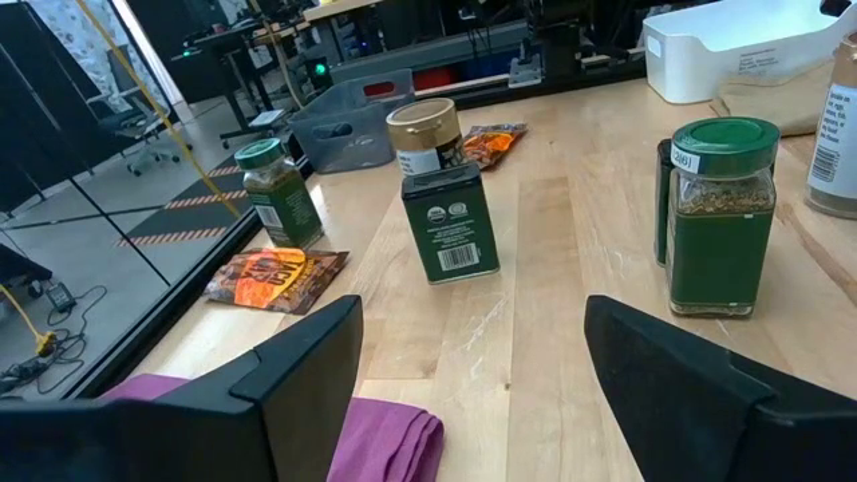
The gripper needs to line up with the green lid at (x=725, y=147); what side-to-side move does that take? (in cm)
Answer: Right 12.7 centimeters
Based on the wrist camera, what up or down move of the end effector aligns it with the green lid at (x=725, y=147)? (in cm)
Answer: Up 2.9 centimeters
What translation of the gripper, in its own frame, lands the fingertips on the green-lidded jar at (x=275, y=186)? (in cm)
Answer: Left 15.8 centimeters / down 3.2 centimeters / forward 30.3 centimeters
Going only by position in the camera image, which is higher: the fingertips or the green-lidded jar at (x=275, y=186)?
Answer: The green-lidded jar at (x=275, y=186)
